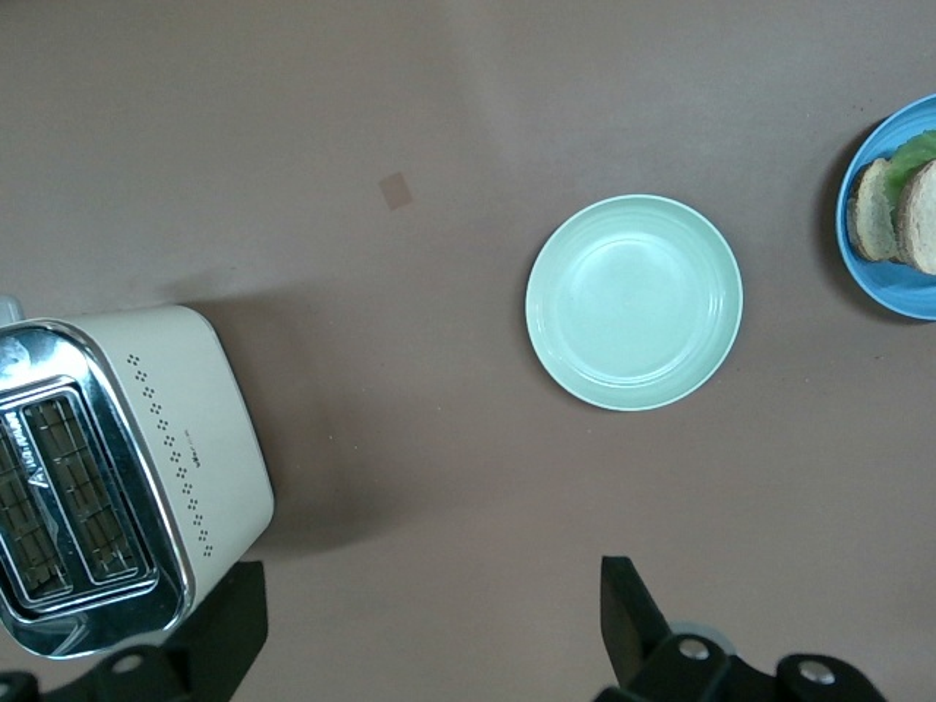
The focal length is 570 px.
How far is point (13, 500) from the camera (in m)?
0.396
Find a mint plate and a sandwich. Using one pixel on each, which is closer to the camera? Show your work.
Mint plate: at (632, 303), depth ≈ 53.5 cm
Sandwich: at (910, 215), depth ≈ 47.9 cm
Comparison: 47.9 < 53.5
Closer: sandwich
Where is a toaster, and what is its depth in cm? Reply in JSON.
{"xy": [103, 484], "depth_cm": 40.3}
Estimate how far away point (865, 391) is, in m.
0.545
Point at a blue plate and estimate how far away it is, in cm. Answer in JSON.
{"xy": [876, 282], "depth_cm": 52.2}
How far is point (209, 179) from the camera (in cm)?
53.8
